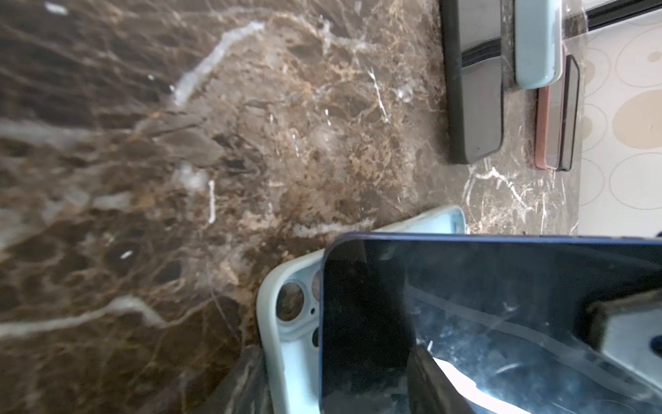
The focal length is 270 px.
front-most of the spot at pixel (105, 69), the spot at pixel (456, 326): The spot at pixel (105, 69)
depth of the spot at pixel (422, 152): 16.4cm
closer: the spot at pixel (79, 365) or the spot at pixel (440, 299): The spot at pixel (79, 365)
the spot at pixel (621, 40) depth estimate: 54.7cm
